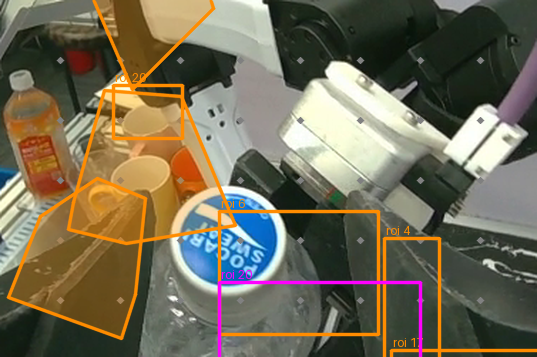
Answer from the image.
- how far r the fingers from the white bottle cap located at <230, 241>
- From the fingertips, the distance to the white bottle cap located at <230, 241> comes to 1.6cm.
